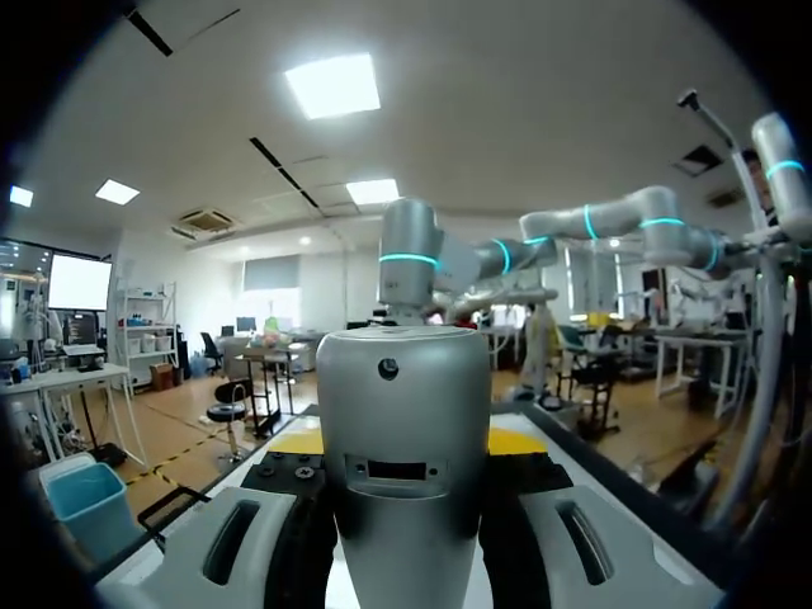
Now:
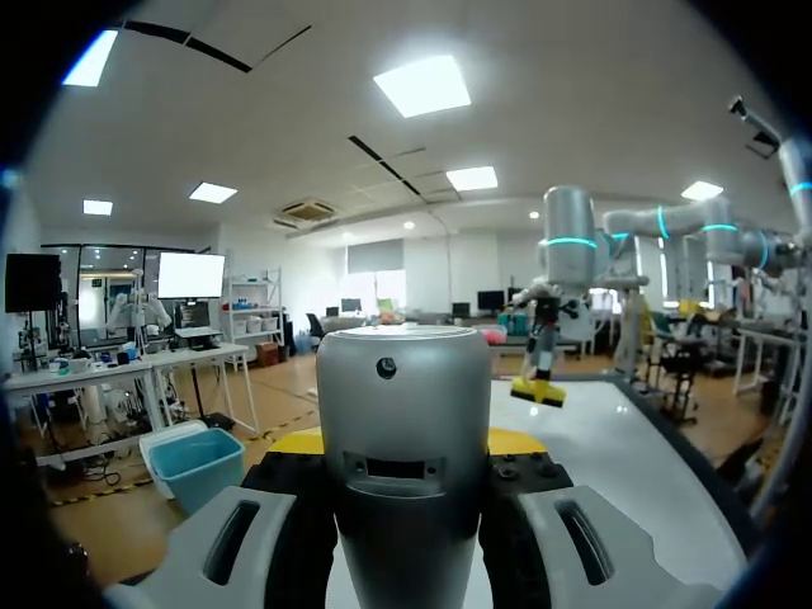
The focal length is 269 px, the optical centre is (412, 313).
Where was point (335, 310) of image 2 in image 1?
[230, 329]
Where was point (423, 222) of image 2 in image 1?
[320, 237]
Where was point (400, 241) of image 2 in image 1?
[296, 257]
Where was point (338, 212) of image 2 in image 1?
[235, 223]
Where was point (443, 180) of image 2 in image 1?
[342, 193]
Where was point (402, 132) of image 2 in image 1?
[305, 136]
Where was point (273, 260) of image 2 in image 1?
[170, 273]
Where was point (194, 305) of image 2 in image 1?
[81, 318]
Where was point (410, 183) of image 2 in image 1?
[308, 194]
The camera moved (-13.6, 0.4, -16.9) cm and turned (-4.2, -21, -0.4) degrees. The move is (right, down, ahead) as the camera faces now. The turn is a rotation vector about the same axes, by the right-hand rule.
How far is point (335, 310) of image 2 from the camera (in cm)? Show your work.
Match in image 1: (230, 329)
Lens distortion: too large to triangulate
Depth ≈ 573.6 cm
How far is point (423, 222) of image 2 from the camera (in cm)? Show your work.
Match in image 1: (320, 237)
Lens distortion: small
Corrected for the turn = (320, 237) rotated by (4.2, 21, 0.4) degrees = (422, 219)
Disparity in y = 219 - 222 = -3 px, too small to triangulate
Depth ≈ 481.8 cm
